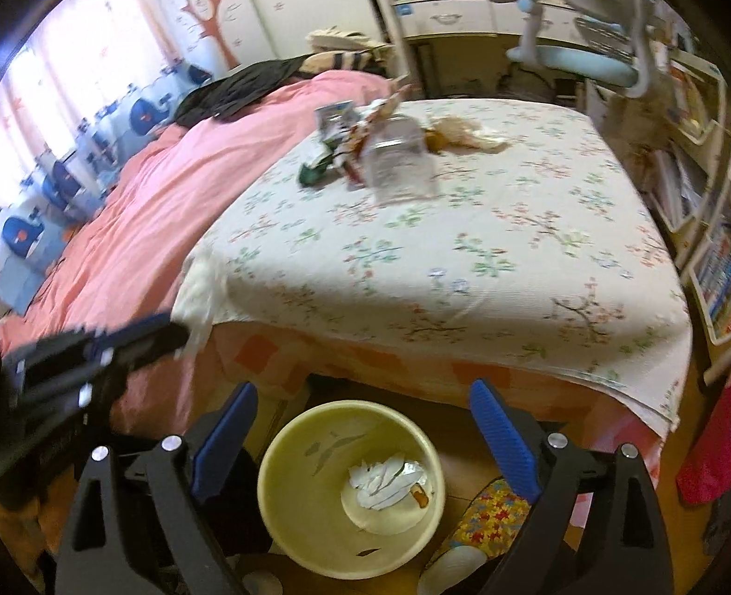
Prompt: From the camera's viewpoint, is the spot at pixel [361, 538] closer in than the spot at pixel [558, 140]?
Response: No.

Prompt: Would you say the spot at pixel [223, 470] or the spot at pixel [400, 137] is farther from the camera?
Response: The spot at pixel [400, 137].

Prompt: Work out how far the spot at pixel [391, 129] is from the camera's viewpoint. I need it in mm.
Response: 244 mm.

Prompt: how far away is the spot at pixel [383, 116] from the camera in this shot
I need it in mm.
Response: 269 mm.

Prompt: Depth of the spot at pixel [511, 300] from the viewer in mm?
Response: 160 mm.

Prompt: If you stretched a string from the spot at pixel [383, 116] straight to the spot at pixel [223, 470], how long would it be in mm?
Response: 328 mm.

